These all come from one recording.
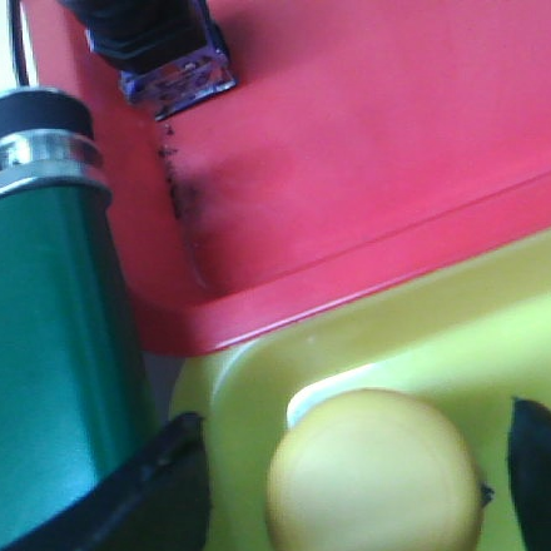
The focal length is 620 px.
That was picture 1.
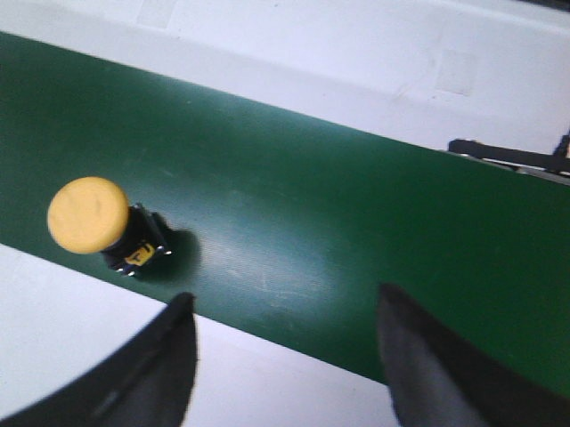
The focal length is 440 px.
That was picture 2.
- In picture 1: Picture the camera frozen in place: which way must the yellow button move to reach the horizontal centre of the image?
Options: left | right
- left
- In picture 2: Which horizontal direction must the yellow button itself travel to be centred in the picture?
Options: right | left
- right
